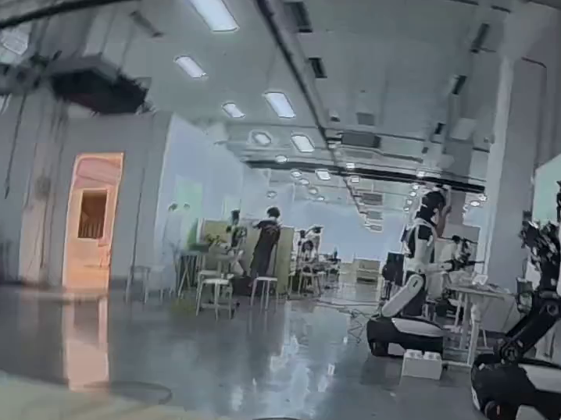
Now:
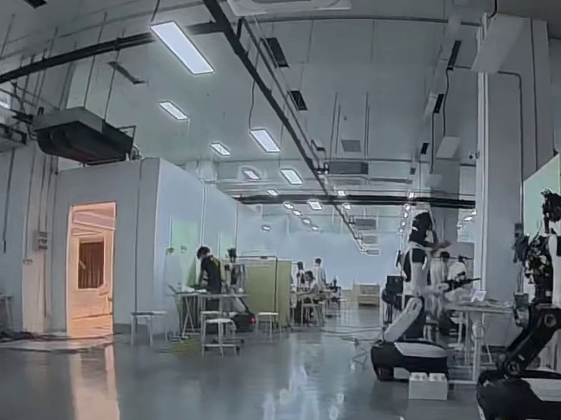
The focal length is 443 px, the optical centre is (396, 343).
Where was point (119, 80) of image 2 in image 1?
[139, 30]
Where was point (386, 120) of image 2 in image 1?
[404, 96]
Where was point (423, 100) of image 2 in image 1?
[443, 80]
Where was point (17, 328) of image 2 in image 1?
[12, 274]
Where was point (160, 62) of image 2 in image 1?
[182, 15]
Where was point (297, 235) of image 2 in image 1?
[302, 204]
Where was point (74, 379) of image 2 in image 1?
[66, 329]
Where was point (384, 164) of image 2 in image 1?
[396, 140]
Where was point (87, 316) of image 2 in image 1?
[84, 267]
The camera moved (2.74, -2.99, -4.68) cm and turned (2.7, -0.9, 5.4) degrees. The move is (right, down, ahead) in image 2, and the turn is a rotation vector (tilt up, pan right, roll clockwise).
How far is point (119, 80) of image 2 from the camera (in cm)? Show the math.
In image 1: (139, 30)
Lens distortion: too large to triangulate
Depth ≈ 523.8 cm
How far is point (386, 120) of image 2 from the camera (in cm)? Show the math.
In image 1: (404, 96)
Lens distortion: too large to triangulate
Depth ≈ 736.0 cm
